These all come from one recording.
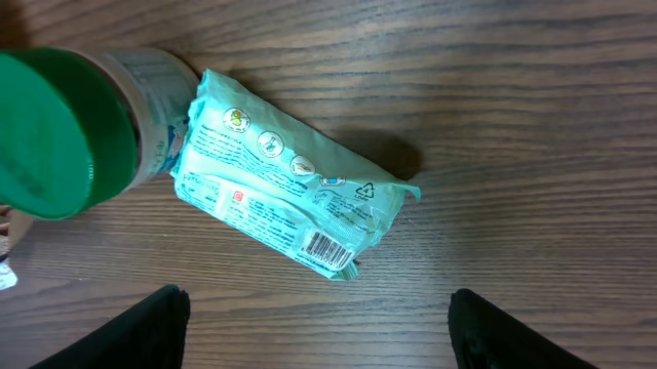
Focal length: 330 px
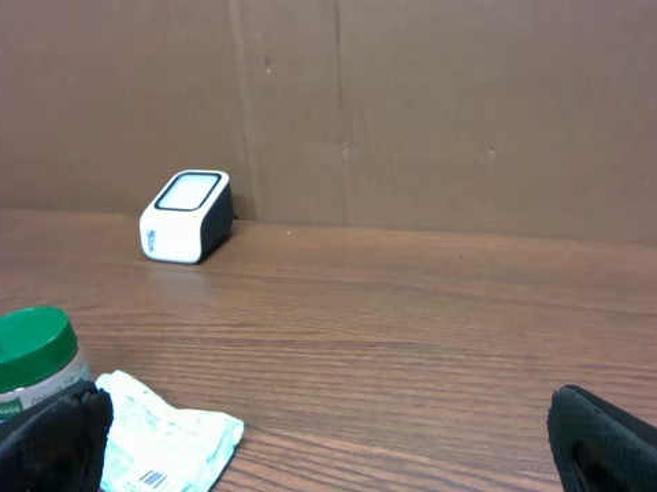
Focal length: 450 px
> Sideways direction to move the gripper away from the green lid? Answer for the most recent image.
right
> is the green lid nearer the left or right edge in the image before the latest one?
left
